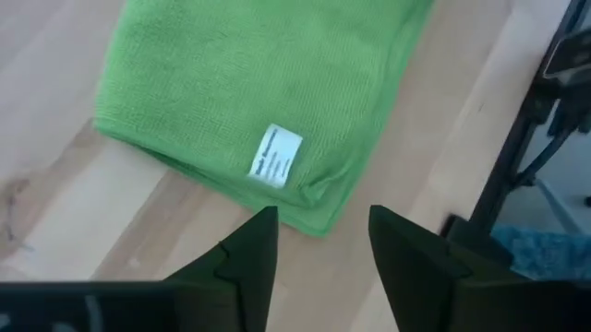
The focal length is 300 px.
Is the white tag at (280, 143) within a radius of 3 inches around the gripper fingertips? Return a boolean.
True

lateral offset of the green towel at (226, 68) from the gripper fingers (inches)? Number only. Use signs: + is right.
-1.9

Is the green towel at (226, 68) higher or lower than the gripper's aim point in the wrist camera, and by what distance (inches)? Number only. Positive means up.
2.0

